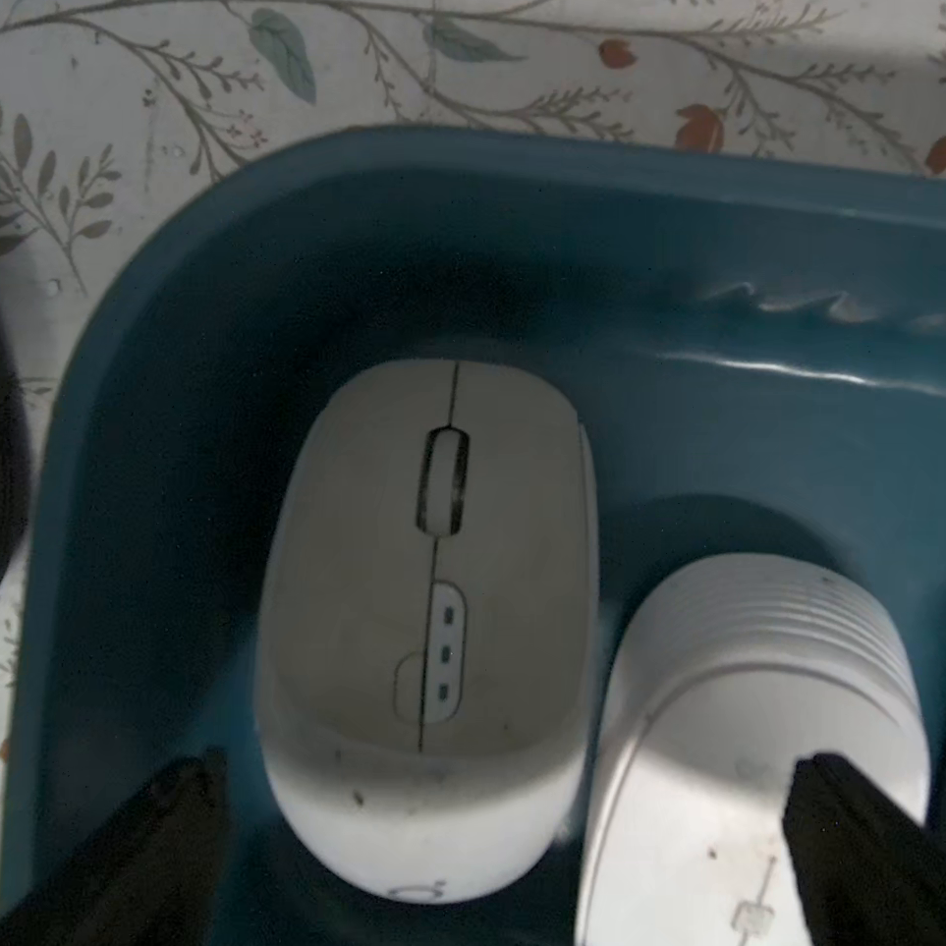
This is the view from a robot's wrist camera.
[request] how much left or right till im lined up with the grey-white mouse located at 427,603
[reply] 1.2 cm left.
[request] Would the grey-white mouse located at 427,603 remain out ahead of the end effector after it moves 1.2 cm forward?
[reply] Yes.
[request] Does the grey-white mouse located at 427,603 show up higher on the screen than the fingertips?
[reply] Yes.
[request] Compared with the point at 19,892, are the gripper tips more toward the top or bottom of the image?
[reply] Top.
